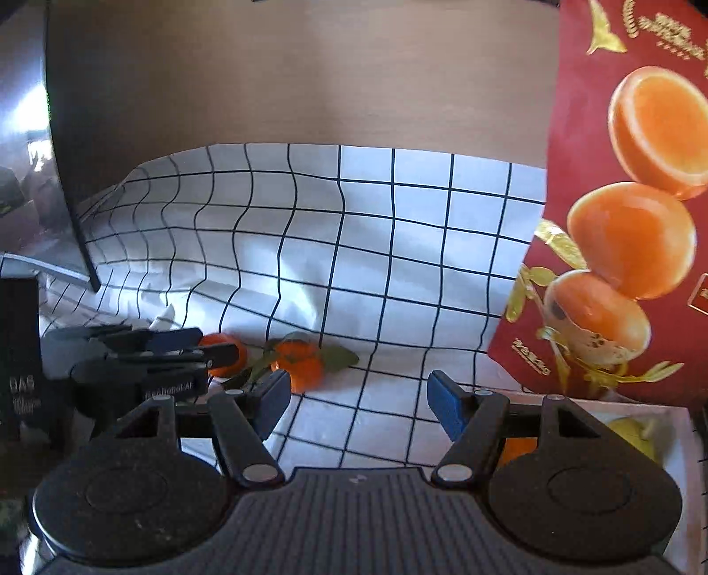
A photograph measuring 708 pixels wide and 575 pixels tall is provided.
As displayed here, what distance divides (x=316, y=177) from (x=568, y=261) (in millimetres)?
214

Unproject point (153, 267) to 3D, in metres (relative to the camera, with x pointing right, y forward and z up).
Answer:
(-0.233, 0.328, 0.035)

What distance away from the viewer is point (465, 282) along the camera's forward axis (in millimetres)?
284

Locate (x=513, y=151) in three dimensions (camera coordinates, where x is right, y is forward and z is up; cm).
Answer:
(12.0, 21.6, 11.1)

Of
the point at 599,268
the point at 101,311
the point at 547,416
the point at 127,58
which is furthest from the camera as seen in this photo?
the point at 101,311

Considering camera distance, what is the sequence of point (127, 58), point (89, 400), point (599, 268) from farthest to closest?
point (127, 58) → point (599, 268) → point (89, 400)

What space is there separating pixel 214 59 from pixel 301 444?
338 mm

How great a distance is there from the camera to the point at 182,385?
17.1cm

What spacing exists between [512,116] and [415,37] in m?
0.091

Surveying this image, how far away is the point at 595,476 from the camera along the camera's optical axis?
0.046 metres

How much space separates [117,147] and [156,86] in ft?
0.363

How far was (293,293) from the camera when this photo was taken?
278 mm

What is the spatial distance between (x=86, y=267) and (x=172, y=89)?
0.192 metres

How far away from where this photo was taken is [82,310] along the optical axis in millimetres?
331

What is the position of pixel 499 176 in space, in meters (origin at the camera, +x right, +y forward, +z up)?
(0.111, 0.230, 0.094)

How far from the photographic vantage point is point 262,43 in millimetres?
205

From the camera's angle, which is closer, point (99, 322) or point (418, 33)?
point (418, 33)

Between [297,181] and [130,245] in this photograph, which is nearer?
[297,181]

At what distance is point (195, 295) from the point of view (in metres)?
0.299

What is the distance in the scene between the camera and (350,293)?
10.81 inches

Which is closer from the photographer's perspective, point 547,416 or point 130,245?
point 547,416

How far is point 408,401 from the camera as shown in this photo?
0.260 metres

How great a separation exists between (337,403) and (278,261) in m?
0.128
